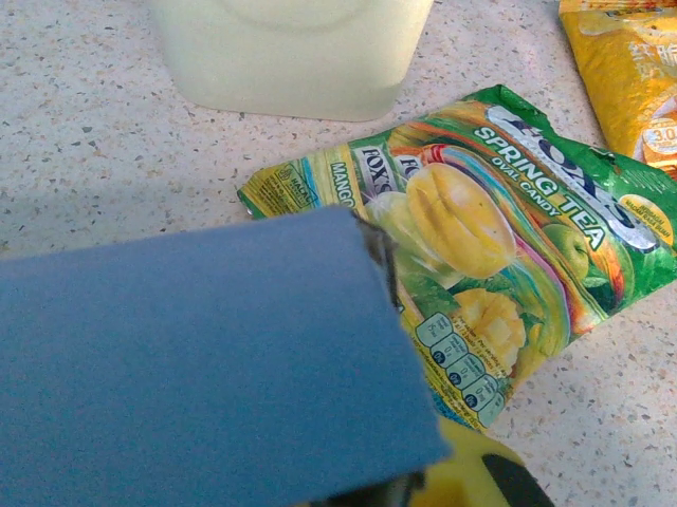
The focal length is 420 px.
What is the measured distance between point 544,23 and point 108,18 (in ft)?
0.881

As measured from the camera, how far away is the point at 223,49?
0.174 metres

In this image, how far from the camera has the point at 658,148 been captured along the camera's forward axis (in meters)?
0.212

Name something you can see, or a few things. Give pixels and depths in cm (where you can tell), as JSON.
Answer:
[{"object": "blue panel", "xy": [201, 359]}, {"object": "candy bag", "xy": [508, 254], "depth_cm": 15.0}]

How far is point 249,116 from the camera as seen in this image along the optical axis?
0.208 metres

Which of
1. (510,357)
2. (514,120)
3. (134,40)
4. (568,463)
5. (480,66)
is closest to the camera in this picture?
(510,357)

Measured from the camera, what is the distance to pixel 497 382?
0.448ft

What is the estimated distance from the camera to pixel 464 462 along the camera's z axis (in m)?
0.061

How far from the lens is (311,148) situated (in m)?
0.205

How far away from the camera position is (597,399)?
0.560 ft

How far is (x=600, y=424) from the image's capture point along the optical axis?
16.7 centimetres

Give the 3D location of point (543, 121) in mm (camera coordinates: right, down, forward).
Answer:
(111, -75, 225)

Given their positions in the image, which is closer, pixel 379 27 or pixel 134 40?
pixel 379 27

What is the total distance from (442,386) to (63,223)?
0.541ft

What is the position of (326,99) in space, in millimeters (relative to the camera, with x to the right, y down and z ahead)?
(-7, -77, 200)

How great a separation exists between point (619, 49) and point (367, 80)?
160 mm

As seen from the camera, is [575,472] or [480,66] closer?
[575,472]

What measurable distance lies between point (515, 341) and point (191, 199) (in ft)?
0.474
